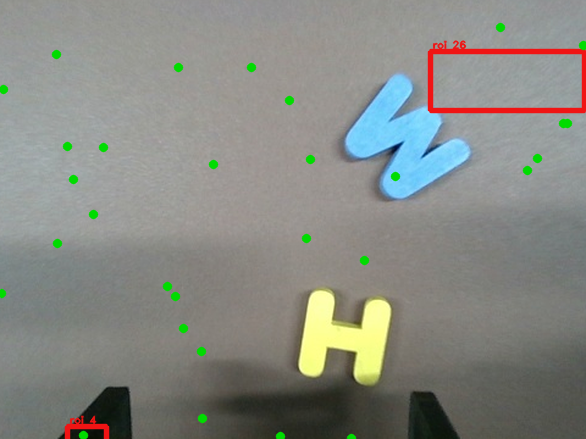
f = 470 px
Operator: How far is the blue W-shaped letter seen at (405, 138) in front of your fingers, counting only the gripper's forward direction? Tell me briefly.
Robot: Around 0.8 cm forward.
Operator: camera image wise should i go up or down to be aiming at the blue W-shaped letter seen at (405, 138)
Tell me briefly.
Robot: The gripper should go up.
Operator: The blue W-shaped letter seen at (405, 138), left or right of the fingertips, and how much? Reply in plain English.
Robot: Roughly 4.7 cm to the right for the blue W-shaped letter seen at (405, 138).
